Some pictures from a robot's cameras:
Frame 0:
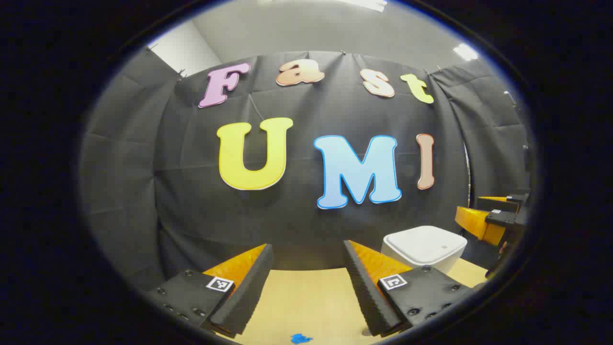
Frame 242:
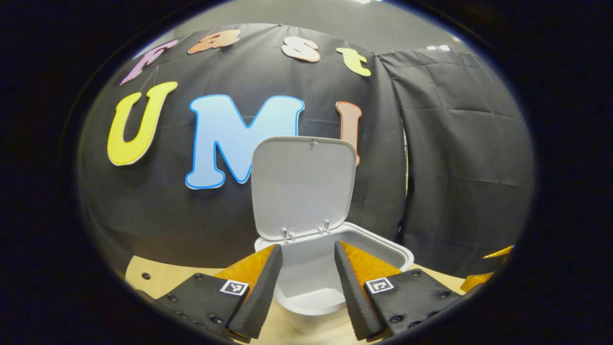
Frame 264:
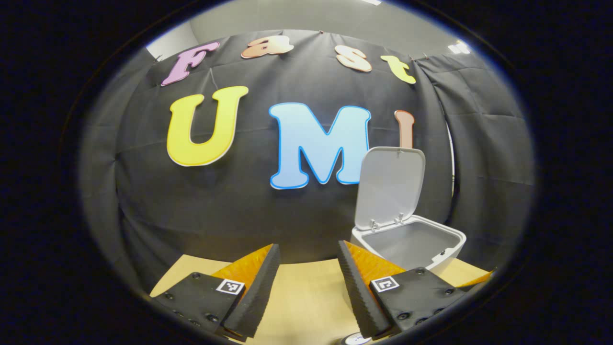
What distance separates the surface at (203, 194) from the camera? 45 cm.
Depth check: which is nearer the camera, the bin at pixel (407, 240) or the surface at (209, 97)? The bin at pixel (407, 240).
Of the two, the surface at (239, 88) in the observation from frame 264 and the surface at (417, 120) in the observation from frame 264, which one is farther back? The surface at (417, 120) in the observation from frame 264.
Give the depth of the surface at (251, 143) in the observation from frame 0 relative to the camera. 60 cm.
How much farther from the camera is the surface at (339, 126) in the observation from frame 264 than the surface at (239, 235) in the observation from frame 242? 8 cm.
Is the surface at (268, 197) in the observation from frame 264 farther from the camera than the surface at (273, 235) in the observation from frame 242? Yes.
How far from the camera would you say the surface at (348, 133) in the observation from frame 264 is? 52 cm.
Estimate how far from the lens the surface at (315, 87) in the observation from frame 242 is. 51 cm.
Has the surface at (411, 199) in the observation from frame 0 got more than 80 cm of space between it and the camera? No.
